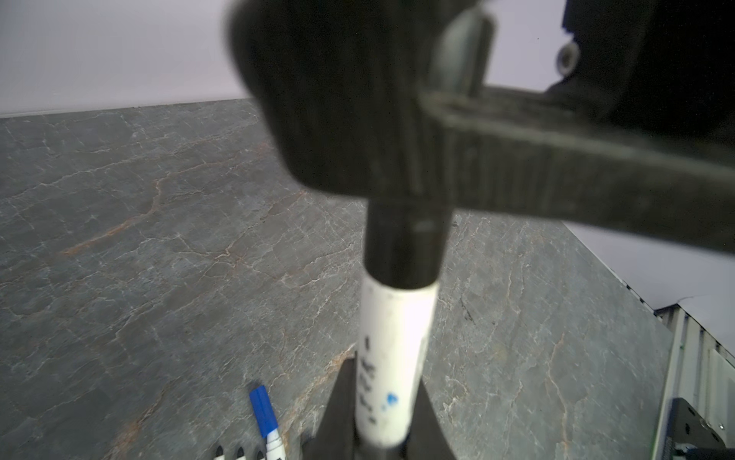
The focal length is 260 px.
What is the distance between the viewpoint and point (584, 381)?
0.342m

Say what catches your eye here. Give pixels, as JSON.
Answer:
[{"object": "white marker pen", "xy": [391, 346]}]

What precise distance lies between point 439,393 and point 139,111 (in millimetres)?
503

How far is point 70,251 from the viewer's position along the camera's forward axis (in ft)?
0.795

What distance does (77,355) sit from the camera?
20.6 cm

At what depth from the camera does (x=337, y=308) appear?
291 mm

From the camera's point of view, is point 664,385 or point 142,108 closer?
point 142,108

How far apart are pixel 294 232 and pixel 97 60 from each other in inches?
12.44

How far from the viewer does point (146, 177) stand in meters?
0.305

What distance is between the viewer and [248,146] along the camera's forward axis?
0.379 metres

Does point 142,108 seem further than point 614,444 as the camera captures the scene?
Yes

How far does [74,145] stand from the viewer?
0.298 metres

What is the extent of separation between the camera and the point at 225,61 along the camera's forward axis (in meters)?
0.399

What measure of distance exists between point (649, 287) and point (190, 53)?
0.898m

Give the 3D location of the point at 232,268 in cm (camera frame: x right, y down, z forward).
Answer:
(-15.1, 4.3, 27.9)

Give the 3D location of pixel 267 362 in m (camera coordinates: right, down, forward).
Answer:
(-0.099, 0.120, 0.243)

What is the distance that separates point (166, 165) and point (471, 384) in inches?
17.27
